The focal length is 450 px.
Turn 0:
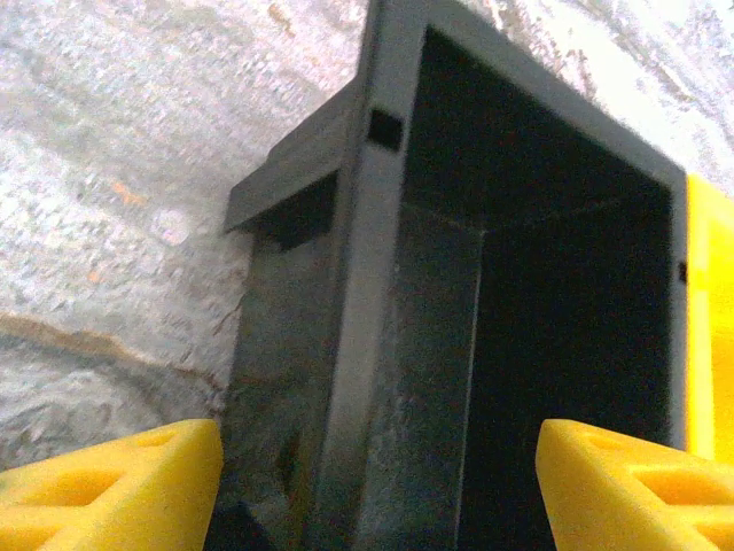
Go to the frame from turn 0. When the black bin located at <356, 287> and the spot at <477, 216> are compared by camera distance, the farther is the spot at <477, 216>.
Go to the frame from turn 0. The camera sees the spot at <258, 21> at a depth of 15.0 cm.
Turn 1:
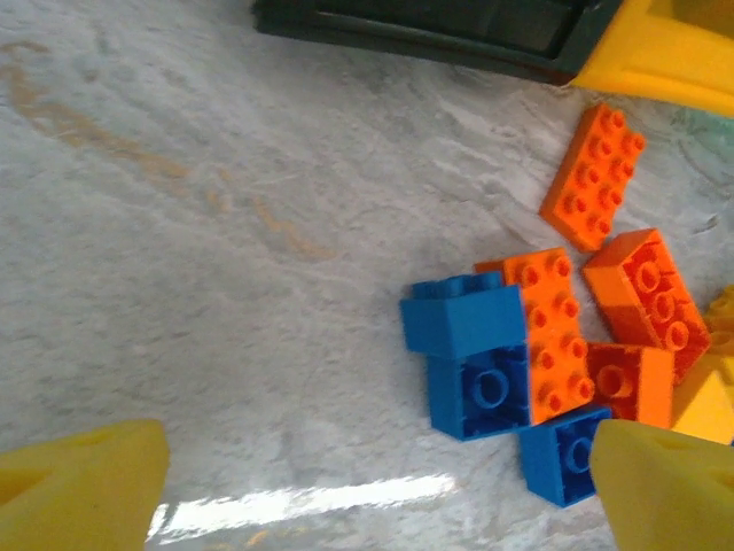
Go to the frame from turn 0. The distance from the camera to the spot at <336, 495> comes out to 6.6 cm.
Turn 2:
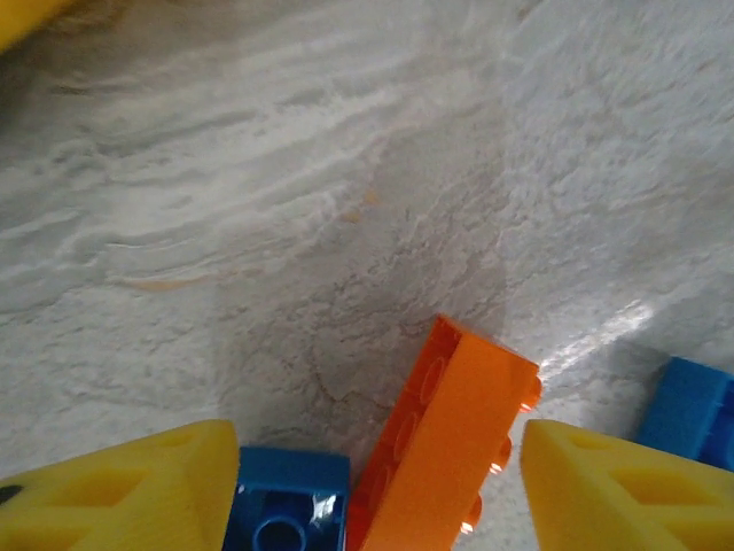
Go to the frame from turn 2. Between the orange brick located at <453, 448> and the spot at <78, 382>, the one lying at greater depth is the spot at <78, 382>.
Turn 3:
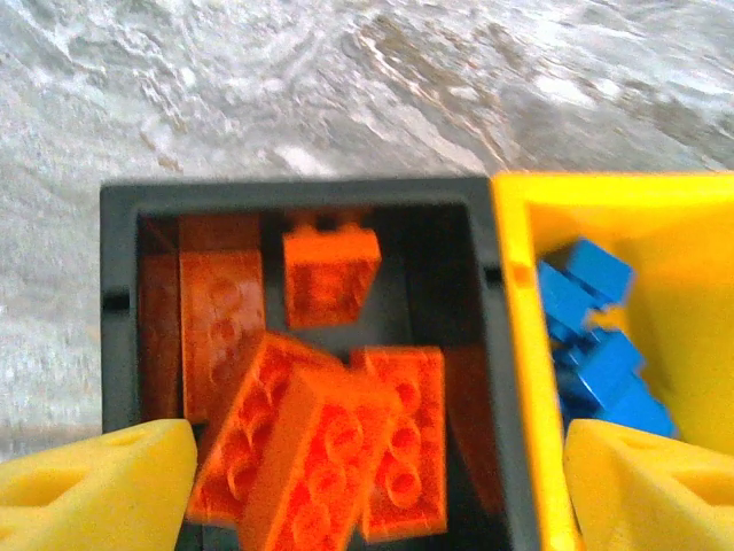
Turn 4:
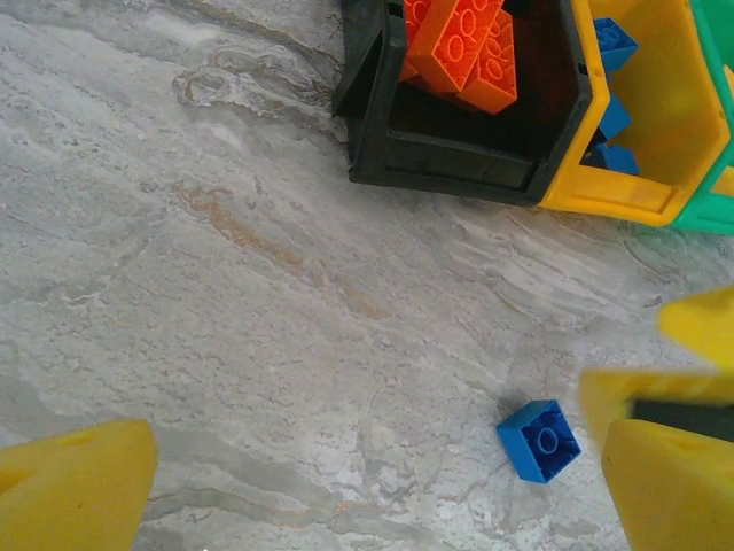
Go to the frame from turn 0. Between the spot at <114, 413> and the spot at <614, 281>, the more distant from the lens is the spot at <614, 281>.
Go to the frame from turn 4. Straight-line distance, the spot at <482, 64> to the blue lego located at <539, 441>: 21.4 cm.
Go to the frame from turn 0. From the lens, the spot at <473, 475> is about 17.6 cm away.
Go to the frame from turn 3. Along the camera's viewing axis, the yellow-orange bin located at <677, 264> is 20.8 cm out.
